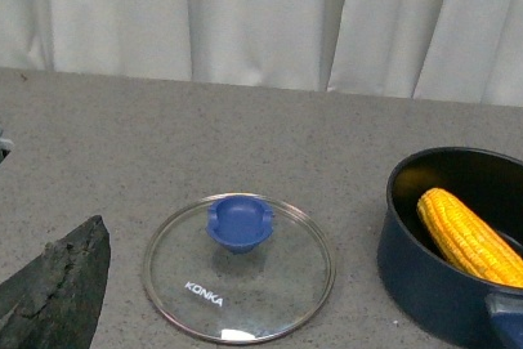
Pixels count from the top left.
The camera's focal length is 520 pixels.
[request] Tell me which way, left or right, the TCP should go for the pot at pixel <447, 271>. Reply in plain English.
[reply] Confirmed: right.
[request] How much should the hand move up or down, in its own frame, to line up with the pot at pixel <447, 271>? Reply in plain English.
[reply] Just 19.6 centimetres down.
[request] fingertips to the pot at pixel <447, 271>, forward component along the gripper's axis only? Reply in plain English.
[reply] The pot at pixel <447, 271>: 19.2 centimetres.
